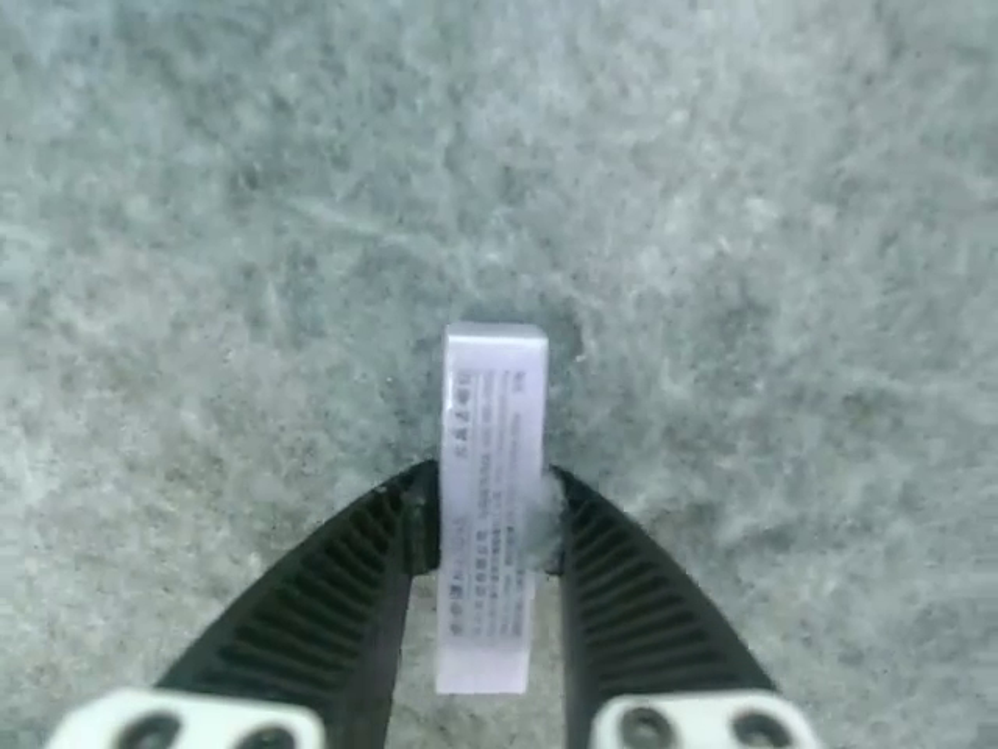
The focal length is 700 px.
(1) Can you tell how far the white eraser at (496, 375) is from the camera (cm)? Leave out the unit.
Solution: 10.7
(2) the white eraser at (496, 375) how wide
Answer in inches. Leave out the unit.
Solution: 0.6
